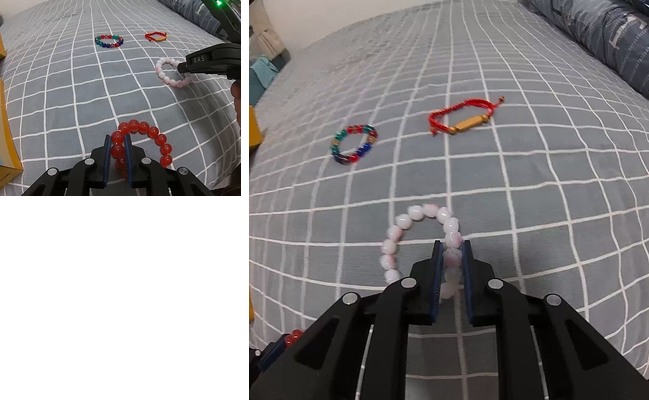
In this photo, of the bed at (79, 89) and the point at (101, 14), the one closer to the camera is the bed at (79, 89).
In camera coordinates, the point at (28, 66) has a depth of 20.6 centimeters.
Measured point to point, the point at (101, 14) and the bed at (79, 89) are 44.2 centimeters apart.
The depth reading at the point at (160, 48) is 25.4 centimeters.
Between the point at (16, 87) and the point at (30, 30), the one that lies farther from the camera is the point at (30, 30).
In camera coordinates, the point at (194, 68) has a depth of 12.3 centimeters.
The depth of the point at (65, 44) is 25.5 centimeters.
